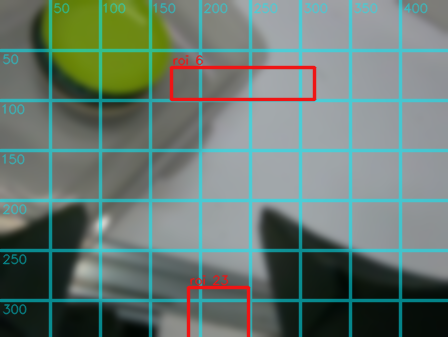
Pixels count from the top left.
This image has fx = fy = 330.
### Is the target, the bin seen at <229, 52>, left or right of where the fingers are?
The bin seen at <229, 52>? right.

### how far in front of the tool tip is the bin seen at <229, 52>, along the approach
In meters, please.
I'd say 0.411 meters.

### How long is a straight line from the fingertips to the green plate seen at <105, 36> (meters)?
It measures 0.313 meters.

